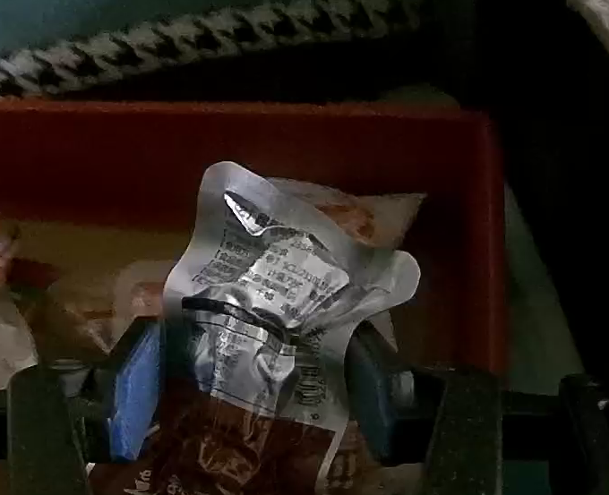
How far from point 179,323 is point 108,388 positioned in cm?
3.8

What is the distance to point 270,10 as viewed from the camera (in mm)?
270

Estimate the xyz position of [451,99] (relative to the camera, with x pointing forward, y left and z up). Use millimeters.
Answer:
(322, -74, 72)

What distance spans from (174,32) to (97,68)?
37 mm

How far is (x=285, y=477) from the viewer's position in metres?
0.131

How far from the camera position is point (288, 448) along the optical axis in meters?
0.132

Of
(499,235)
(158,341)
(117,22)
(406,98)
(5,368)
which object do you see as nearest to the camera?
(158,341)

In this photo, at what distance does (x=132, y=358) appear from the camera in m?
0.114

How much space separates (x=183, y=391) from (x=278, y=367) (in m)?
0.020

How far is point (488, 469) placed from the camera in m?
0.071

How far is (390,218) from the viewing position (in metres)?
0.240

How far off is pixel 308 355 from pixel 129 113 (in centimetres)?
14.4

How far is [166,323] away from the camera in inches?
5.45

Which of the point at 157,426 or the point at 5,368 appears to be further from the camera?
the point at 5,368

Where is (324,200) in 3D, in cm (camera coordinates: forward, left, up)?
(24.6, -0.7, 1.7)

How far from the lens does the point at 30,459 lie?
7.0 centimetres

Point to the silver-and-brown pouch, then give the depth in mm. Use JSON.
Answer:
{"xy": [260, 293], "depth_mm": 139}

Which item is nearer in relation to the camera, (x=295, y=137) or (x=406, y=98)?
(x=295, y=137)
